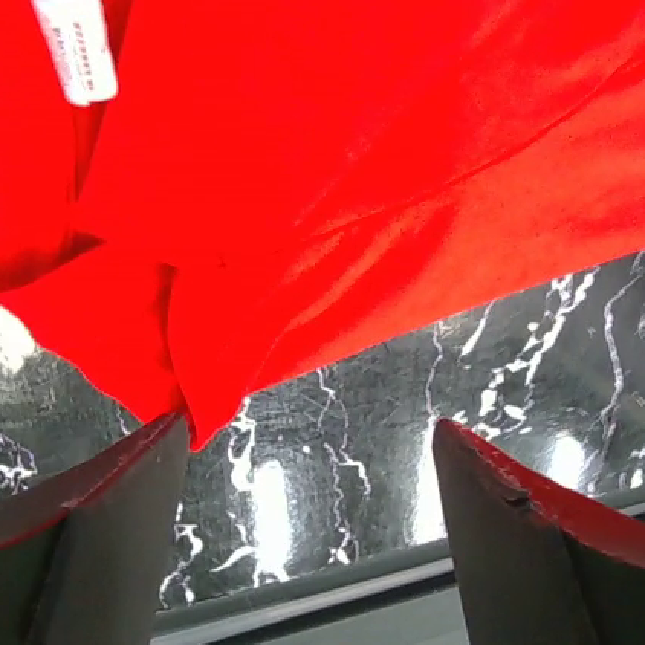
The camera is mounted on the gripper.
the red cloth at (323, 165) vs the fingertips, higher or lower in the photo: higher
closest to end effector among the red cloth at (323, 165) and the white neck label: the red cloth
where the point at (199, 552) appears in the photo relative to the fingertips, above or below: below
